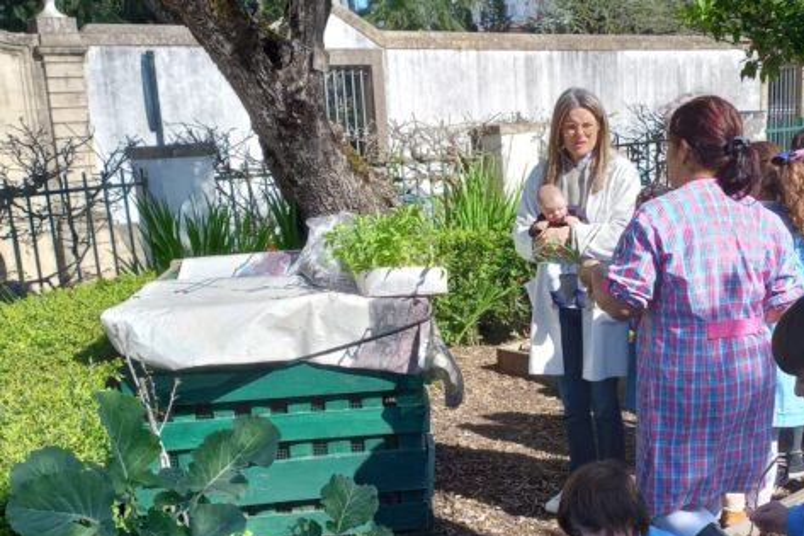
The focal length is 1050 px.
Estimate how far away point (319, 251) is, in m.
4.215
